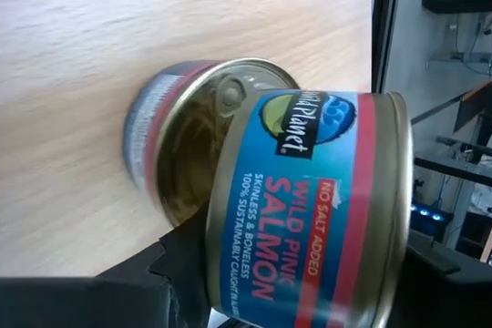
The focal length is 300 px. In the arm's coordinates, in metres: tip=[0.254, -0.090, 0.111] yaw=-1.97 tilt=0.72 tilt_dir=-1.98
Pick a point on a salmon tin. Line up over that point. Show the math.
Salmon tin: pixel (314, 197)
Where the gripper would land: (191, 164)
Gap right in the picture ≈ -0.018 m (as if seen from straight overhead; perspective puts the point's pixel right of the landing spot)
Gap up in the picture ≈ 0.023 m (as if seen from straight overhead; perspective puts the point's pixel below the landing spot)
Picture right, in the arm's axes = (cos(yaw), sin(yaw)) = (cos(-1.97), sin(-1.97)) = (-0.389, -0.921)
Picture up, in the arm's axes = (-sin(yaw), cos(yaw)) = (0.921, -0.389)
Move = gap right · picture right + gap up · picture up = -0.018 · (-0.389, -0.921) + 0.023 · (0.921, -0.389) = (0.028, 0.008) m
New position = tip + move = (0.254, -0.090) + (0.028, 0.008) = (0.282, -0.082) m
Distance to move = √(0.028² + 0.008²) = 0.029 m
Lined up before moving (within 0.02 m)? 0.029 ≥ 0.02, so no
